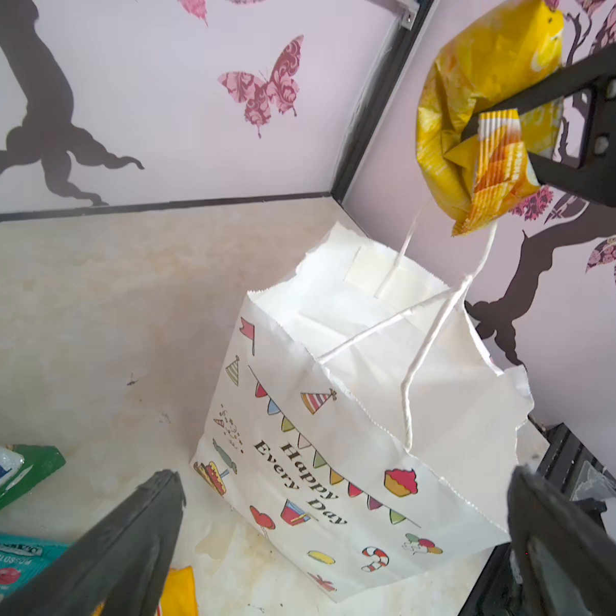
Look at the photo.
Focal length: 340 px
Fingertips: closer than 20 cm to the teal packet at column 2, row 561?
no
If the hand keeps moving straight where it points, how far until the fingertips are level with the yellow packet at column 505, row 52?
4.0 in
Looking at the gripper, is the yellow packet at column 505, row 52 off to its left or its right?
right
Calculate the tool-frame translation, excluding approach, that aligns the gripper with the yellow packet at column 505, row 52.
2.7 in to the right; 4.2 in up
